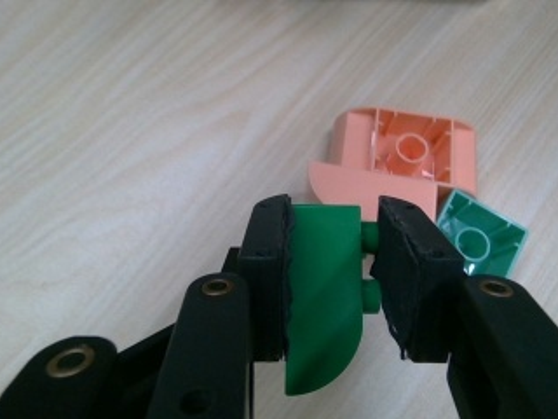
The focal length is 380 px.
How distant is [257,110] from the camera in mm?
182

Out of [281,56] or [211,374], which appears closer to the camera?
[211,374]

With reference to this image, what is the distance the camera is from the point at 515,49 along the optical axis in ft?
0.631

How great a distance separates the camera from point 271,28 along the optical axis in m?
0.199

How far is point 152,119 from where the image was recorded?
182mm

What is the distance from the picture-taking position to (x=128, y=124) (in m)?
0.181

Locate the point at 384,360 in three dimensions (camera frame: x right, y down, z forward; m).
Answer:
(0.041, 0.059, 0.144)

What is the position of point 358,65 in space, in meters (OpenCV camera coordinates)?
(0.041, -0.073, 0.190)

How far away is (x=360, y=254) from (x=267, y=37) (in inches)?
5.72

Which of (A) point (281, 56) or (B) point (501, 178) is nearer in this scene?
(B) point (501, 178)

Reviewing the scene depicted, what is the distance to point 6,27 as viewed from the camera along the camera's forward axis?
20.2cm

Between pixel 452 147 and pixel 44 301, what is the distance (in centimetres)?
17.5

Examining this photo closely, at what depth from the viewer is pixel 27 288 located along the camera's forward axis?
6.18 inches

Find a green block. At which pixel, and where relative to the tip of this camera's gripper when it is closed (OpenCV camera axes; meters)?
(323,295), offset (-0.006, 0.015, -0.017)

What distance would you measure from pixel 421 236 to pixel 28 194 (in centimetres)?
16.7

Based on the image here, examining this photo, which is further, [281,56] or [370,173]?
[281,56]

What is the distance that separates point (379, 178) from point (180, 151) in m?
0.092

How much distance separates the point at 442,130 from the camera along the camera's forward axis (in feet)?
0.506
